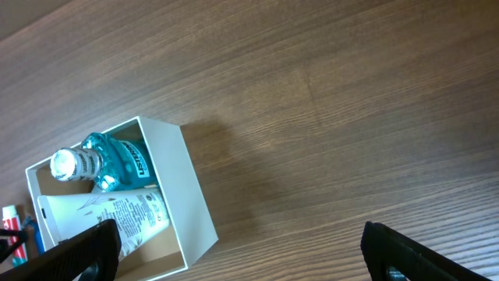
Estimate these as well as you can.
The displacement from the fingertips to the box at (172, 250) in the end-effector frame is 0.116 m to the left, 0.245 m down and 0.208 m forward.
